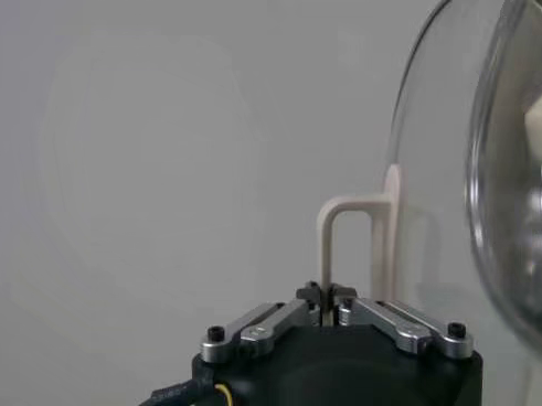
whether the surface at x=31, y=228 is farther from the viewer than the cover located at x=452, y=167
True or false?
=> True
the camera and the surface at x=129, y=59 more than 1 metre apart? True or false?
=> False
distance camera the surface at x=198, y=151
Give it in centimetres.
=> 54.8 centimetres
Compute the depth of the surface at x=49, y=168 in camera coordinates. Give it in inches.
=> 23.0 inches
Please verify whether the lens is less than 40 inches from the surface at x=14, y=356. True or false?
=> True
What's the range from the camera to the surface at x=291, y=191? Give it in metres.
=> 0.540 metres
